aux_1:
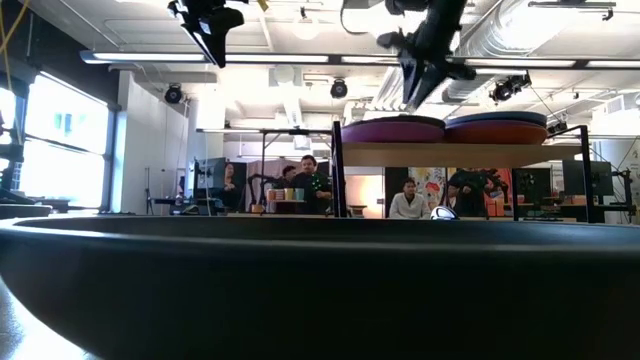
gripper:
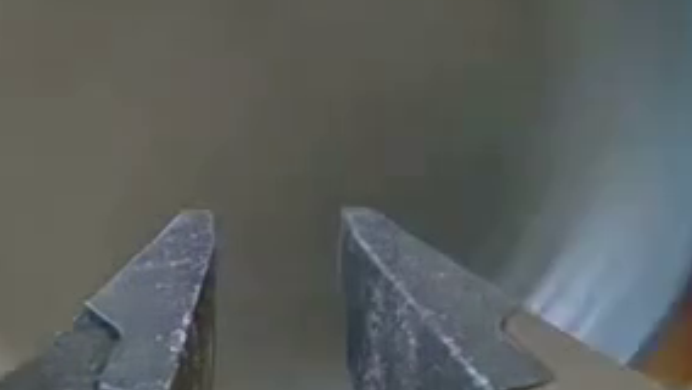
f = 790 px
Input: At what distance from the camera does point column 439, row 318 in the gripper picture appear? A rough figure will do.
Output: 8 cm
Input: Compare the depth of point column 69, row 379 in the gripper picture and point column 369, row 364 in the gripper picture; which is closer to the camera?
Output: point column 69, row 379 in the gripper picture
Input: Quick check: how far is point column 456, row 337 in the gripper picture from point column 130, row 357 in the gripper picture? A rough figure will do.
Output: 3 cm
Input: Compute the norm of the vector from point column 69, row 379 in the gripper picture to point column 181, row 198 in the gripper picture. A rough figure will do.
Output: 13 cm
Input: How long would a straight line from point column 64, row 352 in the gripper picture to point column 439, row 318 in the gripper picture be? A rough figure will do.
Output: 3 cm
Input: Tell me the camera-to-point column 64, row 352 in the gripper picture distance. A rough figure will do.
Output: 7 cm
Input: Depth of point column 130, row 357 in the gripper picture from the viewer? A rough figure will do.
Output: 6 cm
